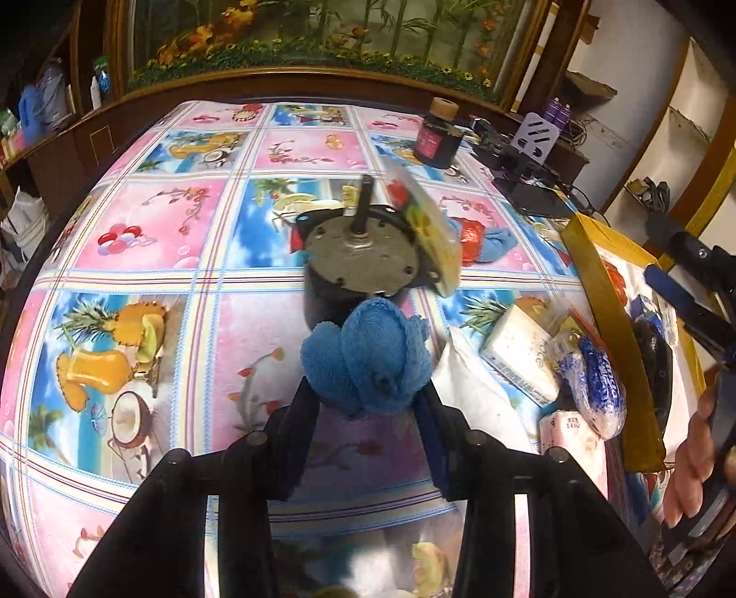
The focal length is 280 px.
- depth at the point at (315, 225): 141 mm
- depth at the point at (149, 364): 130 mm
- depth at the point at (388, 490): 124 mm
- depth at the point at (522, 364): 163 mm
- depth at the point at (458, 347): 163 mm
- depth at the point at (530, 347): 169 mm
